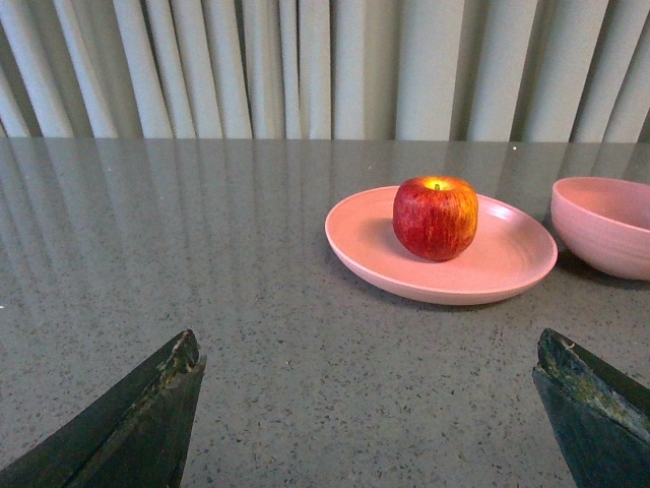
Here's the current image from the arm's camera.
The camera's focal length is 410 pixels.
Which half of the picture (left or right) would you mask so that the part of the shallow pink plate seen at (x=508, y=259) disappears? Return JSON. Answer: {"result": "right"}
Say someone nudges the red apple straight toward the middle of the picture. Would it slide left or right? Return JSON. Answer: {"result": "left"}
